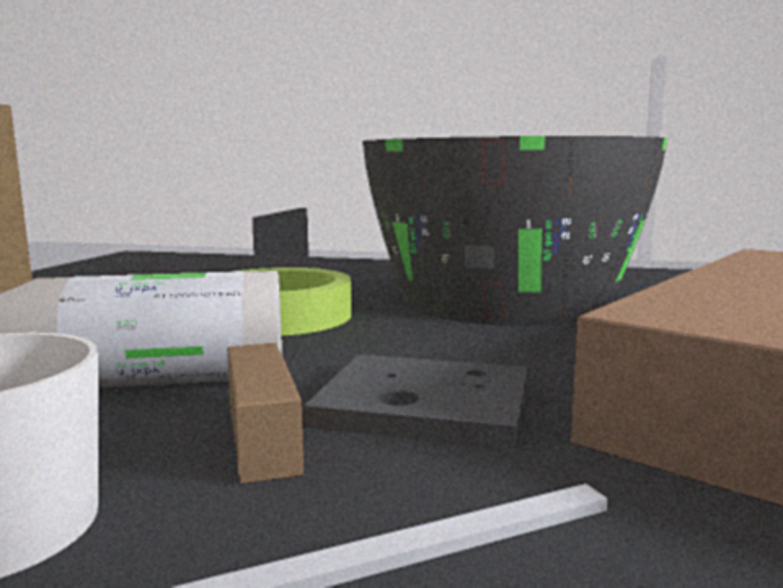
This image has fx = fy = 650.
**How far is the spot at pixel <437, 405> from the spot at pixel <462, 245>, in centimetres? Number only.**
15.2

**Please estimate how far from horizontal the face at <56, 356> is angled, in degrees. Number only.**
86

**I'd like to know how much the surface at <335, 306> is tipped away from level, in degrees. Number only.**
90

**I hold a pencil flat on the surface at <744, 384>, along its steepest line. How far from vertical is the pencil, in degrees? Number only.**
0

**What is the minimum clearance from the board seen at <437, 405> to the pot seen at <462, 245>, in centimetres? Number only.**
9.7

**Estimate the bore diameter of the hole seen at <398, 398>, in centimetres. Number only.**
1.6

